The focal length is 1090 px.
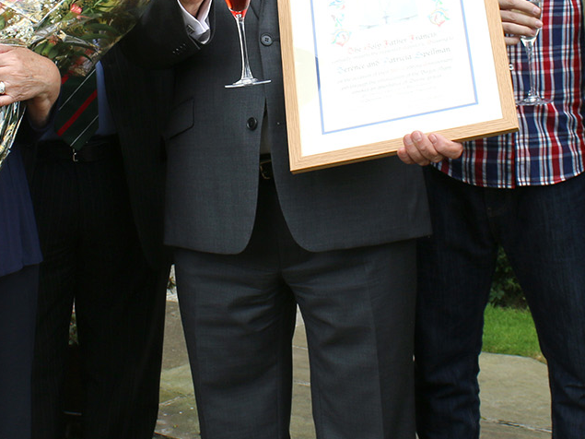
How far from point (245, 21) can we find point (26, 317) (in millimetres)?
928

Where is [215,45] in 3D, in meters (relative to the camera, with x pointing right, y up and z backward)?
(-0.20, 0.46, -2.83)

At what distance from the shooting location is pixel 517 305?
6.83 m

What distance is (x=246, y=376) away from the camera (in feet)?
9.72

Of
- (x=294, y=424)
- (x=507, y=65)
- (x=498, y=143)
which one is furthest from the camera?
(x=294, y=424)

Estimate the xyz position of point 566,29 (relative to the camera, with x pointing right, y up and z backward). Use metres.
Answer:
(0.74, 0.52, -3.03)

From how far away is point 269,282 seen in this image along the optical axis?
2.90 m

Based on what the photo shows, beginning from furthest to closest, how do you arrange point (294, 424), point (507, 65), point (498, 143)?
point (294, 424) → point (498, 143) → point (507, 65)

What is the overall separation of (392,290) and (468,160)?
47 centimetres

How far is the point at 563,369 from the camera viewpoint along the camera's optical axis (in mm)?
3171

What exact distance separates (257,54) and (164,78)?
32 centimetres

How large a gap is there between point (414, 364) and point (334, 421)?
0.39 metres

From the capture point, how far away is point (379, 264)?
9.38ft

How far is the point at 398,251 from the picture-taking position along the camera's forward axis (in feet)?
9.55

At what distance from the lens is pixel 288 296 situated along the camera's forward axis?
298cm

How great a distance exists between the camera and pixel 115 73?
3.01m

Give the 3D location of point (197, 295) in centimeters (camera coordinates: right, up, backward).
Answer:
(-26, -20, -293)

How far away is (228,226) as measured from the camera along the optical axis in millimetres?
2805

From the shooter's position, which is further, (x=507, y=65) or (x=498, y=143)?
(x=498, y=143)

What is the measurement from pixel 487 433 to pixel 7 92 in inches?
116

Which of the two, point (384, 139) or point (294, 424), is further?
point (294, 424)

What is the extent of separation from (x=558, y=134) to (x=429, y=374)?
816mm

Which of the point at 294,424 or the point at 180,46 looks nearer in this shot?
the point at 180,46
